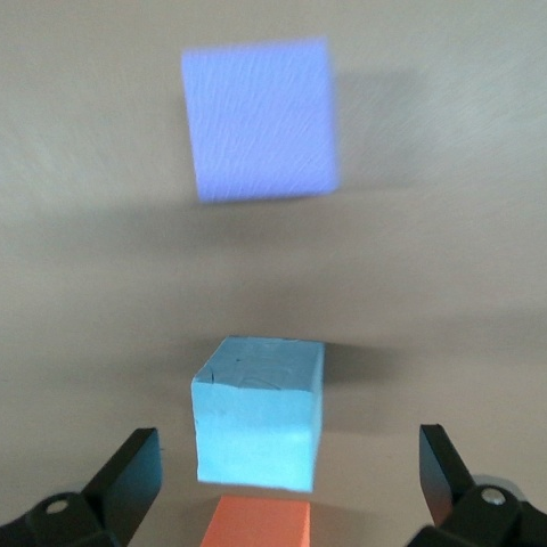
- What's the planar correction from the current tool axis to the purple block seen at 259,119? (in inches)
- Move the gripper 0.5 inches to the left and 4.8 inches up.
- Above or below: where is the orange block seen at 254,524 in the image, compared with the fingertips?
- In the image, the orange block seen at 254,524 is below the fingertips.
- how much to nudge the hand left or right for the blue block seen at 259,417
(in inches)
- Looks like 0.7 inches to the left.
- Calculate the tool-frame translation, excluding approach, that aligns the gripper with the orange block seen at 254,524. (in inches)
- Aligning the claw with the orange block seen at 254,524 in the gripper frame takes 1.2 inches to the left and 4.6 inches down.
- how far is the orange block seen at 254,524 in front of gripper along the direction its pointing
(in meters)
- Estimated 0.111 meters.
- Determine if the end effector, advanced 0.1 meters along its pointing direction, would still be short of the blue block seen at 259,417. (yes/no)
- no
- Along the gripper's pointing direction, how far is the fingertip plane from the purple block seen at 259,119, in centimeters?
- 2.9 centimeters ahead.
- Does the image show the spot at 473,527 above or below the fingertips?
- In the image, the spot at 473,527 is below the fingertips.
